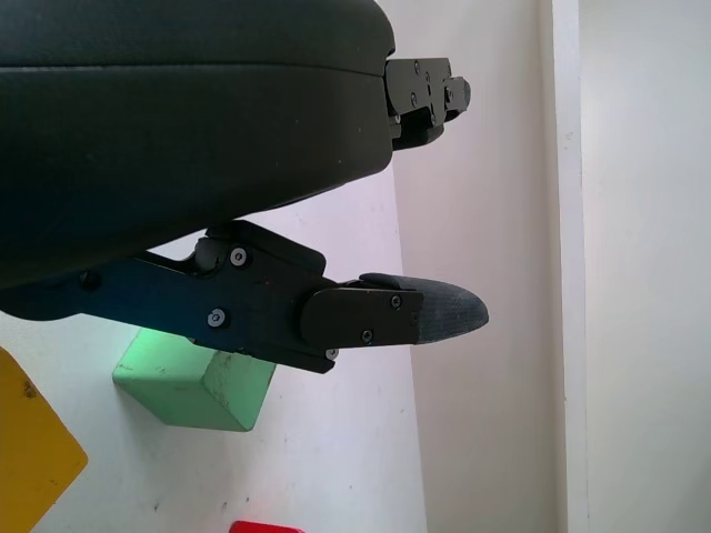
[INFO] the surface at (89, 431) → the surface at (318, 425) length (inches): 8.6
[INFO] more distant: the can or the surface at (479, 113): No can visible
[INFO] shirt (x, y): Shirt not visible
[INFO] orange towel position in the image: No orange towel visible
